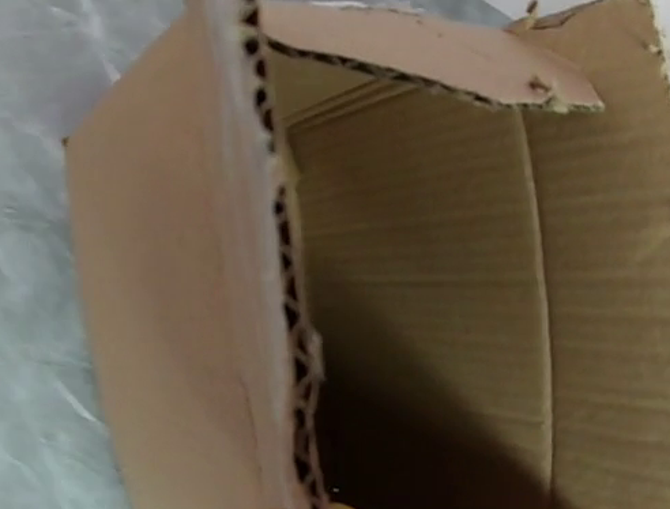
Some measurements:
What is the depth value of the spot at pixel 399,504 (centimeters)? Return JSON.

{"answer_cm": 26.1}

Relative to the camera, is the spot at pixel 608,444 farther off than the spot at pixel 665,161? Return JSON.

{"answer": true}

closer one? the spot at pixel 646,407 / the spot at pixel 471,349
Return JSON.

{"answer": "spot at pixel 646,407"}

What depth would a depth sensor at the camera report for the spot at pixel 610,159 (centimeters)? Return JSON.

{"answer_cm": 16.2}

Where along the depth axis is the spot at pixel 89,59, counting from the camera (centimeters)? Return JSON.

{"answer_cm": 31.5}

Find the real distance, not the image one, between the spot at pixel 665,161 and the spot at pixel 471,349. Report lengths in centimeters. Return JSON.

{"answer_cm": 10.5}

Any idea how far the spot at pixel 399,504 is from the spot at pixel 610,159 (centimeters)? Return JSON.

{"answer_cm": 18.9}

